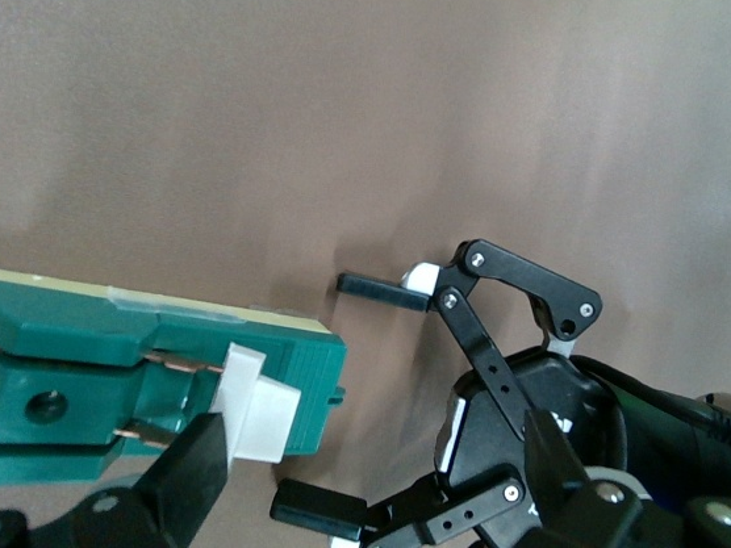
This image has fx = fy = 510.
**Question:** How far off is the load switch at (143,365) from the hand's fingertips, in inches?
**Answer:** About 2.8 in.

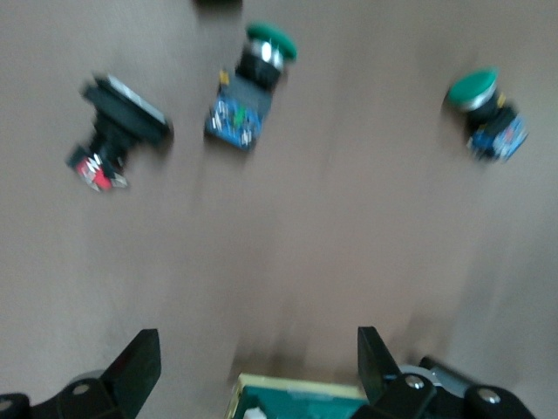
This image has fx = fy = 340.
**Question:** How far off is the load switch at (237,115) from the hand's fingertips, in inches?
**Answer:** About 5.1 in.

